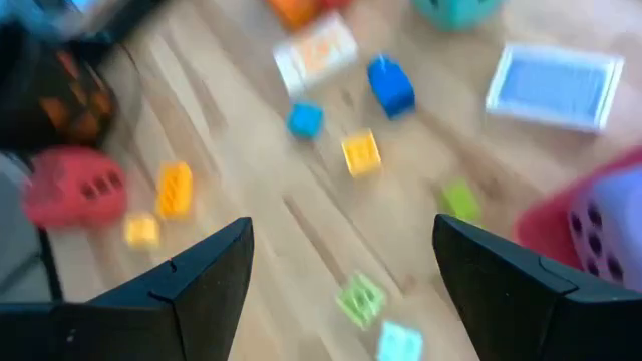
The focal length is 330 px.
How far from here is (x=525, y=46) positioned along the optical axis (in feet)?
1.042

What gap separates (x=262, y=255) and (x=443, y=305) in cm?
18.4

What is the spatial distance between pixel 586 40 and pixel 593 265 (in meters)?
0.209

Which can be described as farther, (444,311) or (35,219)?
(35,219)

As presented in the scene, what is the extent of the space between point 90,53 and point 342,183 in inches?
19.26

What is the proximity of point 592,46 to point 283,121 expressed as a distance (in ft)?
1.025

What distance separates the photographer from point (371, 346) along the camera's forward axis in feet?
0.944

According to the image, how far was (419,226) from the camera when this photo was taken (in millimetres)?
303

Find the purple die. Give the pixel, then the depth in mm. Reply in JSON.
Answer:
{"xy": [607, 226], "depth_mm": 202}

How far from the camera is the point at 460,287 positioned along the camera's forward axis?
0.090m

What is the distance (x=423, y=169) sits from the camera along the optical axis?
31.7 centimetres

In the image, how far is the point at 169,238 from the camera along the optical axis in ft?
1.302

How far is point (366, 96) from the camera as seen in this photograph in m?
0.362

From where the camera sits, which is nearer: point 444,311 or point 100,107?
point 444,311

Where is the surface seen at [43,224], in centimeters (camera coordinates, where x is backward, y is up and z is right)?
(-39.1, -5.6, -33.4)

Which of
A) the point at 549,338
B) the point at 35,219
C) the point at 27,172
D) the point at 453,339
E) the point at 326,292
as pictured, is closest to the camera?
the point at 549,338

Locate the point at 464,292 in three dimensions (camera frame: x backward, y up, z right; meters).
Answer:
(-0.088, -0.031, 0.039)

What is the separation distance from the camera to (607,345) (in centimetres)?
5.0
